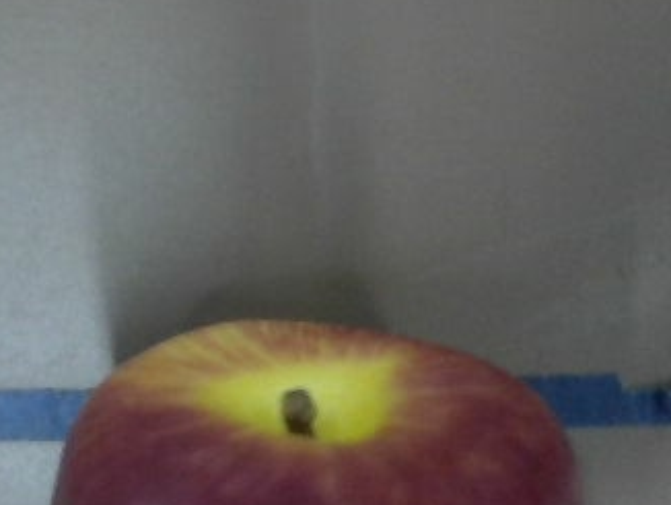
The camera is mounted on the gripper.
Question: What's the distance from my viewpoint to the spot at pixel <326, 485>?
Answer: 11.7 centimeters

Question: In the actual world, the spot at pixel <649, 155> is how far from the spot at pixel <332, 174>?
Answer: 5.1 centimeters

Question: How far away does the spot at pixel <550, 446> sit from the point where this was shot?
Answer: 14.7 centimeters

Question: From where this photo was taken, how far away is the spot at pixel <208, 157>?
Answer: 16.1 centimeters

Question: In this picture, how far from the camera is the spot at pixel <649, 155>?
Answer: 16.3 centimeters

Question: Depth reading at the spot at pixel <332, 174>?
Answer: 16.2 centimeters

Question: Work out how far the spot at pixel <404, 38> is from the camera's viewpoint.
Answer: 15.7 centimeters

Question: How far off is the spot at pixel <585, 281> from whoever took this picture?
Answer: 16.8 centimeters

